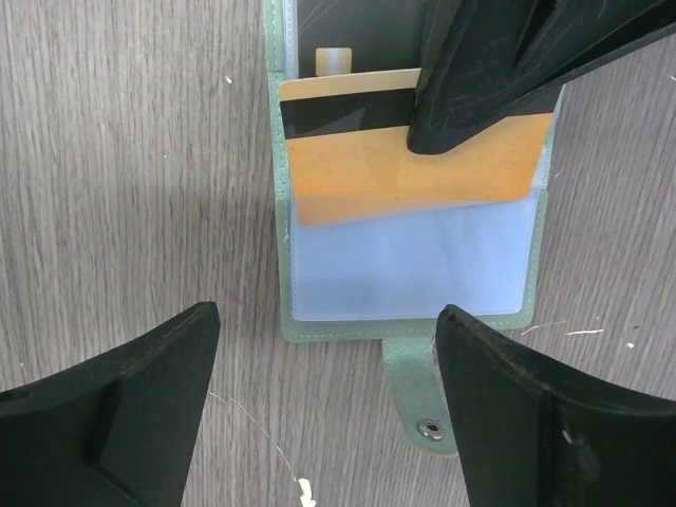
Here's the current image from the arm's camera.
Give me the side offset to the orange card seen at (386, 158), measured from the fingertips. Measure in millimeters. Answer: right: 21
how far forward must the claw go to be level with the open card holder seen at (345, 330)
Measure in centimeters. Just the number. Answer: 1.2
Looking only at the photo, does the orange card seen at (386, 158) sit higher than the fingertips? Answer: yes
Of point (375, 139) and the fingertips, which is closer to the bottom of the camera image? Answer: the fingertips
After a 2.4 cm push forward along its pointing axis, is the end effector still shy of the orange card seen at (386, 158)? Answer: yes
